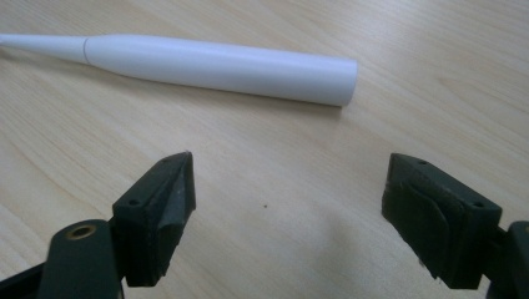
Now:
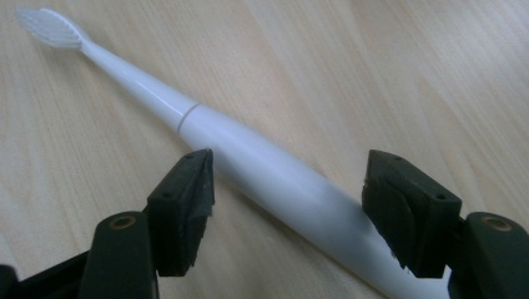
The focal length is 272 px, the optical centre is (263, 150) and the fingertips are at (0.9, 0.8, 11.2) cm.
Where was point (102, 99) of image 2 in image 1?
[26, 74]
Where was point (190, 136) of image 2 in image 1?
[99, 62]
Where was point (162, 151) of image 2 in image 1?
[87, 88]
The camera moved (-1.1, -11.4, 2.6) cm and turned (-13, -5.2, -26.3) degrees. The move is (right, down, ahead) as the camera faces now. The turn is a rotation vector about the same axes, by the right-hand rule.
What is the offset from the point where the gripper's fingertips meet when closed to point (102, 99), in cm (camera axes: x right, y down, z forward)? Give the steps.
Match in image 1: (26, 74)
Lens distortion: small
With the camera's turn undone = (26, 74) rotated by (13, 5.2, 26.3) degrees = (112, -92)
Disparity in y = -92 - 99 = -191 px
Pixels from centre = -92 - 150 = -242 px
Depth = (focal length * move down - pixels from centre * move ahead) / disparity = (272 * (-11.4) - (-242) * 2.6) / (-191) = (-3100.8 - (-629.2)) / (-191) = -2471.6 / (-191) = 12.9 cm
Right of the camera = (x - centre x) * depth / focal length = (102 - 263) * 12.9 / 272 = -7.6 cm
Down from the camera = (y - centre y) * depth / focal length = (99 - 150) * 12.9 / 272 = -2.4 cm
From the fingertips = (right, down, depth) - fingertips = (-7.6, -2.4, 12.9) - (0.9, 0.8, 11.2) = (-8.5, -3.2, 1.7) cm
Would the fingertips close on that exact spot? no
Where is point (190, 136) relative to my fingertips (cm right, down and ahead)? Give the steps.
Match in image 1: (99, 62)
Lens distortion: small
With the camera's turn undone = (99, 62) rotated by (13, 5.2, 26.3) degrees = (185, -73)
Disparity in y = -73 - 136 = -209 px
Pixels from centre = -73 - 150 = -223 px
Depth = (focal length * move down - pixels from centre * move ahead) / disparity = (272 * (-11.4) - (-223) * 2.6) / (-209) = (-3100.8 - (-579.8)) / (-209) = -2521 / (-209) = 12.1 cm
Right of the camera = (x - centre x) * depth / focal length = (190 - 263) * 12.1 / 272 = -3.2 cm
Down from the camera = (y - centre y) * depth / focal length = (136 - 150) * 12.1 / 272 = -0.6 cm
From the fingertips = (right, down, depth) - fingertips = (-3.2, -0.6, 12.1) - (0.9, 0.8, 11.2) = (-4.1, -1.4, 0.9) cm
Would the fingertips close on that exact spot? maybe
